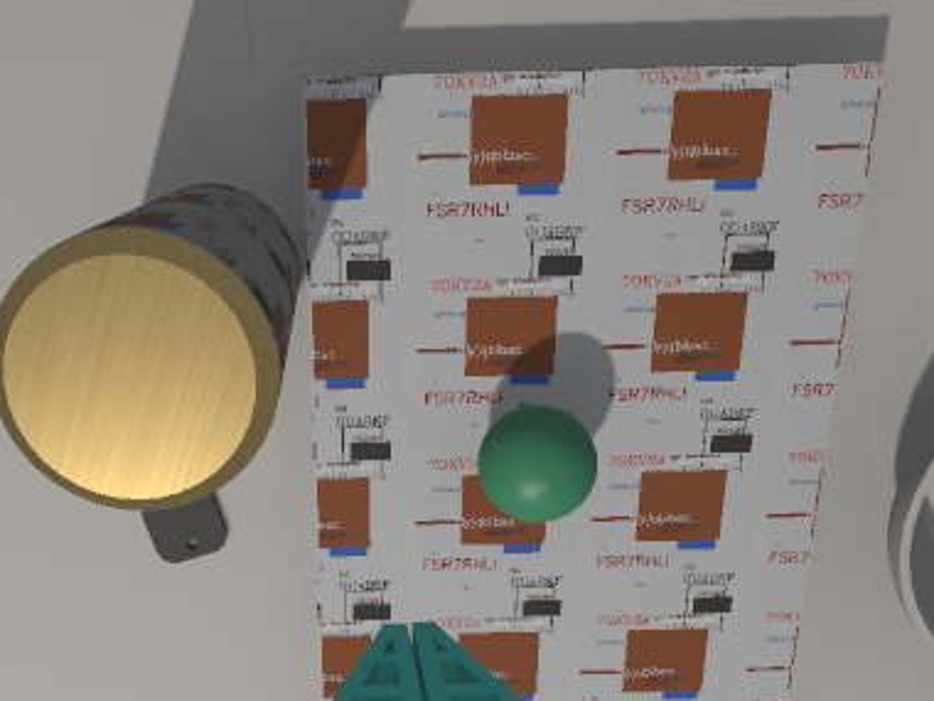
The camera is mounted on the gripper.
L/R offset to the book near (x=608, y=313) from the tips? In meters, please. Right: 0.073 meters.
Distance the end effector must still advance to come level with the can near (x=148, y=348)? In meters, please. 0.049 meters.
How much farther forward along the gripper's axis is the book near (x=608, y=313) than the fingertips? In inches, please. 6.6 inches.
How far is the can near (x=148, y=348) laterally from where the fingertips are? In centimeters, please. Left: 4.3 centimeters.
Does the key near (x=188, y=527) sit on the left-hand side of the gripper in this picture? Yes.
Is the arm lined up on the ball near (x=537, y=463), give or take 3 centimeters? No.
